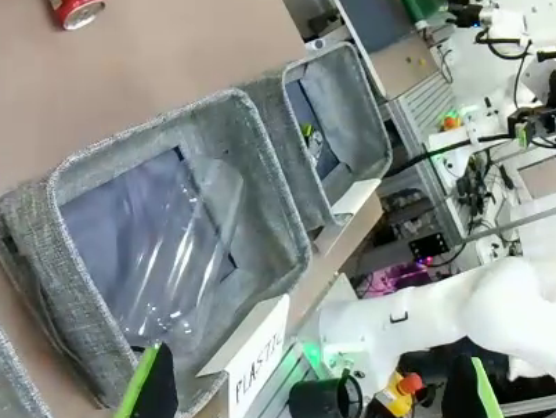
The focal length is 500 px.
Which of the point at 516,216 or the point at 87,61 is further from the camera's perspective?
the point at 516,216

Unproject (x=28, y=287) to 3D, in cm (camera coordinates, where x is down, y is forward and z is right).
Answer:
(6.3, 38.0, -20.9)

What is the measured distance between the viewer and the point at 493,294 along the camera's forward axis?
72.1cm

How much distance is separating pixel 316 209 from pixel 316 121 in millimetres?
260

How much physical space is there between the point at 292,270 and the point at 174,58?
313mm

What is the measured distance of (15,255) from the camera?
1.232 feet

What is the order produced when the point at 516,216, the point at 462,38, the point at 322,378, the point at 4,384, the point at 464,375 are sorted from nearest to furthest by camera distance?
the point at 464,375
the point at 4,384
the point at 322,378
the point at 516,216
the point at 462,38

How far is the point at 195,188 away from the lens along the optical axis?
0.575 m

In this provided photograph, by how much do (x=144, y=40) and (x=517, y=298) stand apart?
0.642 metres

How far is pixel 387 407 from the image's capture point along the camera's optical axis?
3.166ft

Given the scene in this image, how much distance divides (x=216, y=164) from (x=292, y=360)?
1.412 ft

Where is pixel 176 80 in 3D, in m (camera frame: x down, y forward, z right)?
(-0.165, 0.622, -0.130)

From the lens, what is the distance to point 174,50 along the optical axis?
0.637 m

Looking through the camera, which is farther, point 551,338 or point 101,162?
point 551,338

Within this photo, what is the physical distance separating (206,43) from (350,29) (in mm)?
1134

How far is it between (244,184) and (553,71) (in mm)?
425

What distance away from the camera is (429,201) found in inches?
73.38

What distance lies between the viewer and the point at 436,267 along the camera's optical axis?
2080 millimetres

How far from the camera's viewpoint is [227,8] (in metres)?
0.767

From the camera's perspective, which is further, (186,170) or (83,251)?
(186,170)

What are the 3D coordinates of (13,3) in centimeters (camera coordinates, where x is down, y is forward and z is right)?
(-22.2, 45.2, -27.9)

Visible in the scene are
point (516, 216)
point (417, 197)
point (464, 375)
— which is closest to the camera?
point (464, 375)

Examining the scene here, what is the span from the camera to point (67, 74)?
48.8 centimetres
